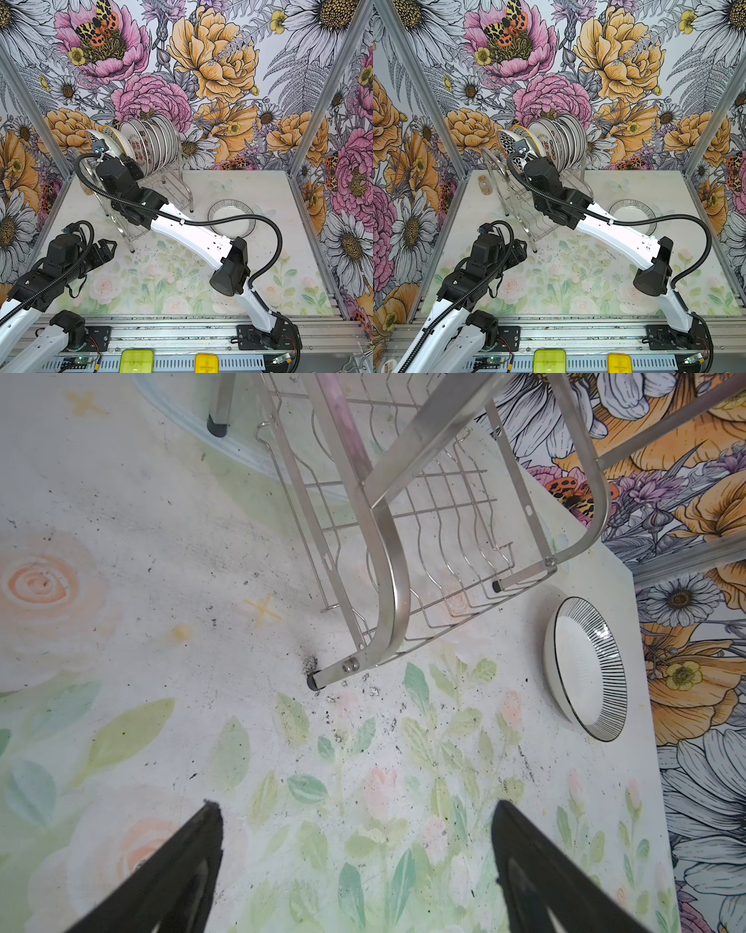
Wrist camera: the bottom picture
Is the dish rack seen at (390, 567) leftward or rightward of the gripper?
right

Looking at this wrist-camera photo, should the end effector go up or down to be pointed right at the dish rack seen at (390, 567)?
up

